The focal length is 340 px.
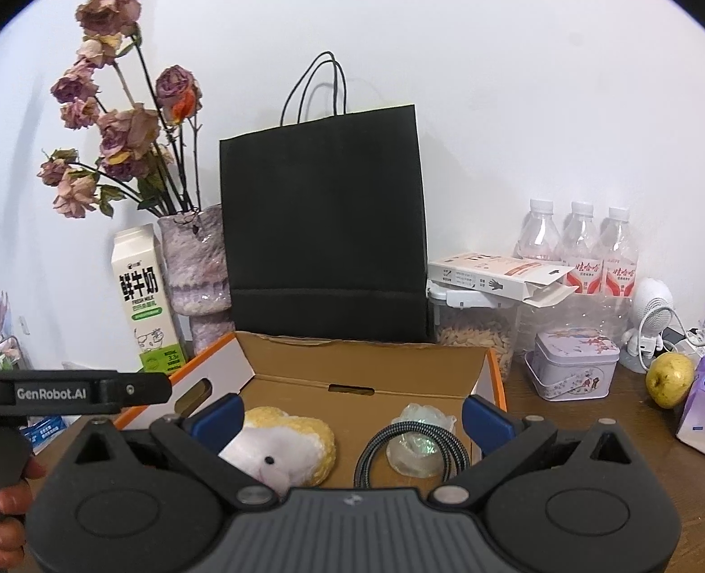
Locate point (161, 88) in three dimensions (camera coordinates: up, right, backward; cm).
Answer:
(22.9, -21.2, -28.2)

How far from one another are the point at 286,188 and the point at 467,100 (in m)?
0.270

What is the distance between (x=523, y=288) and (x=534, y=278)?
1.8 cm

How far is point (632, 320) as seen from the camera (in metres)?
0.350

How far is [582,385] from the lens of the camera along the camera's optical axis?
1.026 ft

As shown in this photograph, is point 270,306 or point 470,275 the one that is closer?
point 470,275

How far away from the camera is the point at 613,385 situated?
1.083ft

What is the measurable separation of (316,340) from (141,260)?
0.281 metres

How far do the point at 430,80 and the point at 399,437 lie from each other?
0.436 metres

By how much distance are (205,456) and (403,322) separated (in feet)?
1.049

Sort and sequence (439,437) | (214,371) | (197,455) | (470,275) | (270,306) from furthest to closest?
(270,306)
(214,371)
(470,275)
(439,437)
(197,455)

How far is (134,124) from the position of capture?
0.977ft

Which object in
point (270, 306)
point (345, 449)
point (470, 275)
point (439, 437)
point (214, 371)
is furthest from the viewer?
point (270, 306)

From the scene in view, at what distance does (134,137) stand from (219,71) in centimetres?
24.0

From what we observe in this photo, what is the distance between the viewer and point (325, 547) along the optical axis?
3.9 centimetres

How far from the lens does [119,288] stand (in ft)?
1.325

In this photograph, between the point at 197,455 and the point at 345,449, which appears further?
the point at 345,449

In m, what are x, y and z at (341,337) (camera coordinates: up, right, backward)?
(-0.061, -0.013, -0.397)

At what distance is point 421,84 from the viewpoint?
39.4 centimetres

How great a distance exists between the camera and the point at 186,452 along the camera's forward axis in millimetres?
64

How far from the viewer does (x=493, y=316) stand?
0.356m

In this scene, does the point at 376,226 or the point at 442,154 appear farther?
the point at 442,154

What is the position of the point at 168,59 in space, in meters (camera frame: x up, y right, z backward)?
(0.447, -0.348, -0.460)
